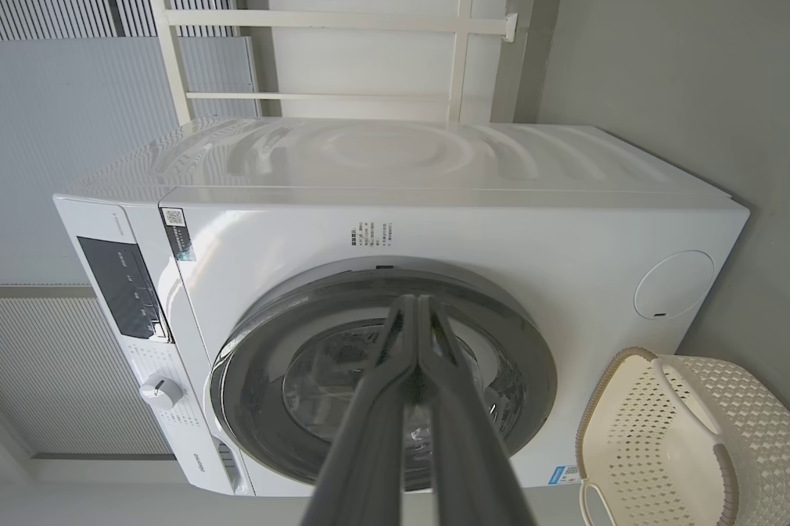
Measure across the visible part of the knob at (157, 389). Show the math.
Actual span: about 5.1 cm
Opposite edges: (147, 379), (174, 405)
Span in pixels = sqrt((174 - 147)^2 + (405 - 379)^2) = 37 px
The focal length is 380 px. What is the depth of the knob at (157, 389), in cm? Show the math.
Distance = focal length * actual span / span in pixels = 380 * 5.1 / 37 = 52.4 cm
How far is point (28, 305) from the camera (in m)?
1.351
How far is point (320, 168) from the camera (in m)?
0.484
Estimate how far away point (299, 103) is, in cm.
110.7
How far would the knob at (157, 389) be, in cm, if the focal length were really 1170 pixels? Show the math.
Distance = focal length * actual span / span in pixels = 1170 * 5.1 / 37 = 161.3 cm
